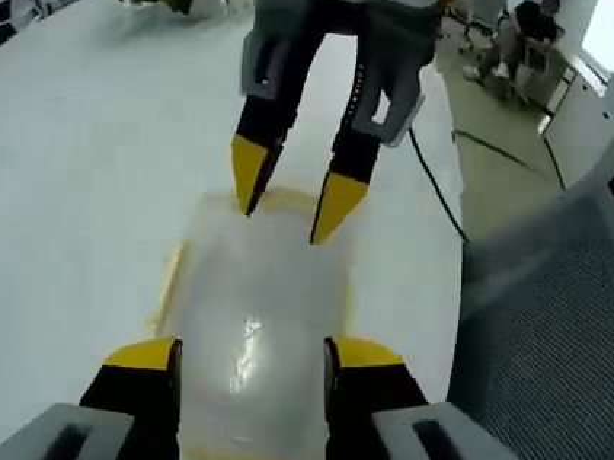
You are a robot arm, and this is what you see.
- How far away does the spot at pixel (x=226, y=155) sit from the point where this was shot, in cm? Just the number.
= 32.4
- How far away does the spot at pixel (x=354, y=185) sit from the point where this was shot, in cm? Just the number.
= 15.1
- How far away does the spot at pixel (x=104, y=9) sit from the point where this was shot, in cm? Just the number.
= 58.1
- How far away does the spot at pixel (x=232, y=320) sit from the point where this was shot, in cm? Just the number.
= 23.2
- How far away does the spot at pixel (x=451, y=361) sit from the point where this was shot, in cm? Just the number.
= 24.2
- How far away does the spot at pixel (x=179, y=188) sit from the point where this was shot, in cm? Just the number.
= 28.9
